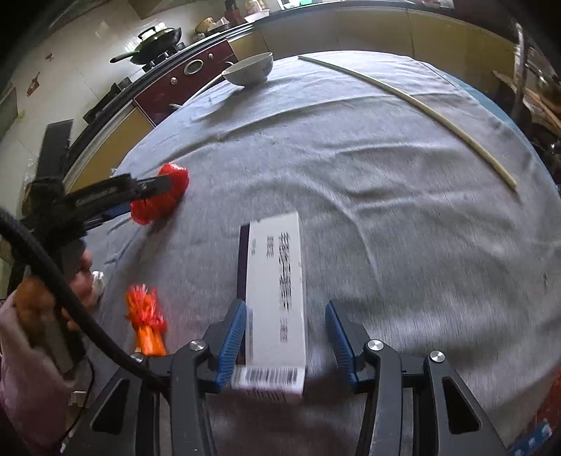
Figure out whether pixel (171,232) or the orange wrapper @ (146,316) is nearer the camera. The orange wrapper @ (146,316).
Say which is more distant from the camera: the white medicine box @ (275,281) or the thin pale stick @ (421,105). The thin pale stick.
Can you tell how far pixel (452,245) is from the camera, in m? 0.115 m.
How far is the white medicine box @ (275,281) away from pixel (381,203), in m? 0.096 m.
Depth to pixel (168,160), please. In m, please. 0.314 m.
Let me know how far beyond pixel (146,362) pixel (410,113) sits along the viewing direction. In m, please. 0.118 m.
